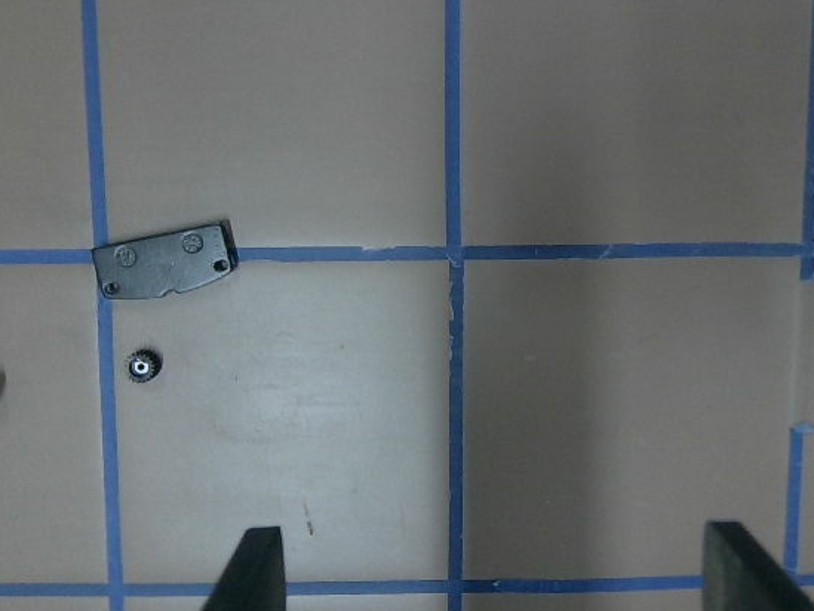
The span of the flat black plate at <166, 258> along its longest direction is 9.3 centimetres.
The camera sees the flat black plate at <166, 258> at a depth of 45.7 centimetres.
The flat black plate at <166, 258> is roughly 4.0 centimetres across.
